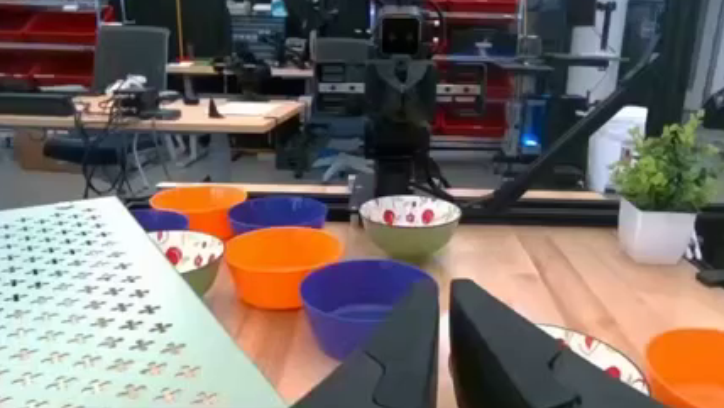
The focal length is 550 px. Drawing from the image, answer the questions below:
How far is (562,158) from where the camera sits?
2.457 ft

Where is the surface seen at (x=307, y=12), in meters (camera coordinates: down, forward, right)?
(-1.483, 4.311, -0.419)

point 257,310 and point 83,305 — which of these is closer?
point 83,305

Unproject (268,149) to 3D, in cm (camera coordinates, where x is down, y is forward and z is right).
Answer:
(-24.2, 249.5, -41.6)

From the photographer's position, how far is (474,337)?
82mm

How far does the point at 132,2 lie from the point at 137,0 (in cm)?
4.1

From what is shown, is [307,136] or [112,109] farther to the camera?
[307,136]

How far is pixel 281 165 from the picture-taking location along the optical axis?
2.555 meters

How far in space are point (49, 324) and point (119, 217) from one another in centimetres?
12.7

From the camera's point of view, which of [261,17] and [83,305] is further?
[261,17]

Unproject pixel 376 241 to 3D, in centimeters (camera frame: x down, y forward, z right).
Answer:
(4.4, 64.4, 1.8)

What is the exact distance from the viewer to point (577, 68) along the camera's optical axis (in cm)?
350.4

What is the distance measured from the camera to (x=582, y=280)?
0.602 meters

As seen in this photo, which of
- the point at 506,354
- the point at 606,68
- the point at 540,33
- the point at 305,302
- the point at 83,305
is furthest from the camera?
the point at 540,33

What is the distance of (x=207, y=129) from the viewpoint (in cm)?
196.4

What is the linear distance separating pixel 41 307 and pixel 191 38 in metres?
4.479

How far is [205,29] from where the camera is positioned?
4.327 meters

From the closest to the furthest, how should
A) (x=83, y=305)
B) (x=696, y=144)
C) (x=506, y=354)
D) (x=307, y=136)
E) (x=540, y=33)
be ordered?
(x=506, y=354)
(x=83, y=305)
(x=696, y=144)
(x=307, y=136)
(x=540, y=33)

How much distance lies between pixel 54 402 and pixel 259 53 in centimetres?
408.0

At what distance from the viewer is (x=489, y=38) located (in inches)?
158.76

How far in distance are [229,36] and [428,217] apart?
4.014m

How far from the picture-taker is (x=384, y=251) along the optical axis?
678 mm

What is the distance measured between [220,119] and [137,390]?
195.7 cm
